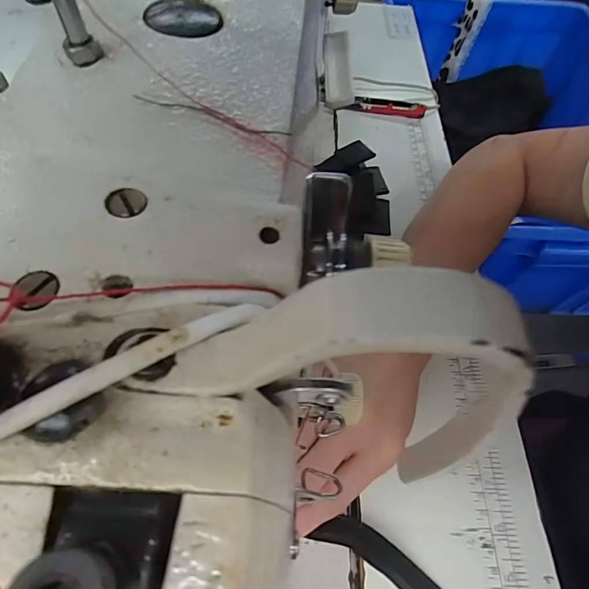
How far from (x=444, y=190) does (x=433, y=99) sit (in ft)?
0.651

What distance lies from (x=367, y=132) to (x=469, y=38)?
0.536m

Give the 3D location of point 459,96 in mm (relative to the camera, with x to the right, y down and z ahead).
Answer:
(321, -387, 821)

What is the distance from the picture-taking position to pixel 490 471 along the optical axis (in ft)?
0.882

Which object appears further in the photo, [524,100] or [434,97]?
[524,100]

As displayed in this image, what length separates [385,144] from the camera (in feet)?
1.401

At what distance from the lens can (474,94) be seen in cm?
82.0

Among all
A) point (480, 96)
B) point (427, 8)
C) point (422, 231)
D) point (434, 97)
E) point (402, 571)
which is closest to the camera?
point (402, 571)

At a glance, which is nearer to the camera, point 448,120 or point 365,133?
point 365,133

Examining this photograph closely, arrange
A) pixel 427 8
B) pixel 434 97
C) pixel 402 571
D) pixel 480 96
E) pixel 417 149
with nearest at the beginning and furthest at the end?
pixel 402 571, pixel 417 149, pixel 434 97, pixel 427 8, pixel 480 96

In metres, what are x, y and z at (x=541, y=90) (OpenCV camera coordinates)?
(0.469, -0.387, 0.797)

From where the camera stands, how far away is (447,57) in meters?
0.807

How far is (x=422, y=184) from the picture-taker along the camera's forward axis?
0.398 meters

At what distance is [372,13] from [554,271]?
1.311 ft

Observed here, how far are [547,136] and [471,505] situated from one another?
27.3 cm

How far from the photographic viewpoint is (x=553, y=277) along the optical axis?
0.523 metres

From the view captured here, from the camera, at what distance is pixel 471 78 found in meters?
0.825

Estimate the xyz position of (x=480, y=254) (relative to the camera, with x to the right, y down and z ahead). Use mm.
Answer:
(138, -29, 312)

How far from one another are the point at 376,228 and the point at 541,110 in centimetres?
70.3

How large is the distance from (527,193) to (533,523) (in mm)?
229

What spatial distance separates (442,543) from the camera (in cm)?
24.8

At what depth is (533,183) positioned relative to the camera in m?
0.318

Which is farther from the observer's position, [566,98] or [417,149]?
[566,98]
